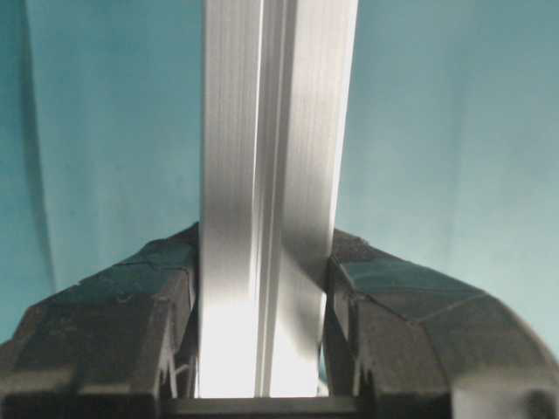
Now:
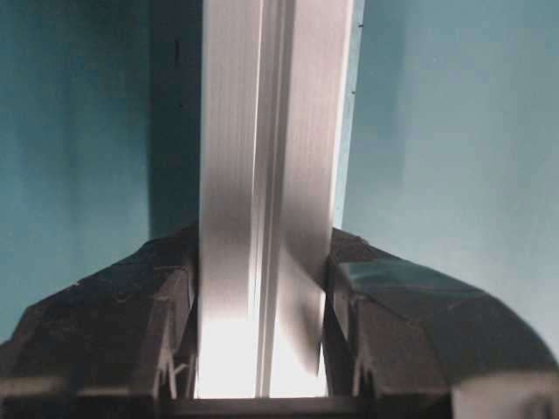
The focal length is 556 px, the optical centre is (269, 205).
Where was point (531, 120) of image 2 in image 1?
[375, 63]
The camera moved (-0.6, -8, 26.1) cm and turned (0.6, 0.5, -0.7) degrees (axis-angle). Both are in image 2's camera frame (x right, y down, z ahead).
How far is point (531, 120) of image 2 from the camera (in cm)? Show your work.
Same point in image 1: (375, 63)
Lens distortion: small
With the camera's turn undone = (375, 63) rotated by (-0.6, -0.5, 0.7) degrees = (371, 71)
Disparity in x = 371 - 531 = -160 px
Pixels from centre = 371 - 269 = 102 px
Depth = (focal length * move right - pixels from centre * move ahead) / disparity = (556 * (-0.6) - 102 * 26.1) / (-160) = (-333.6 - 2662.2) / (-160) = -2995.8 / (-160) = 18.7 cm
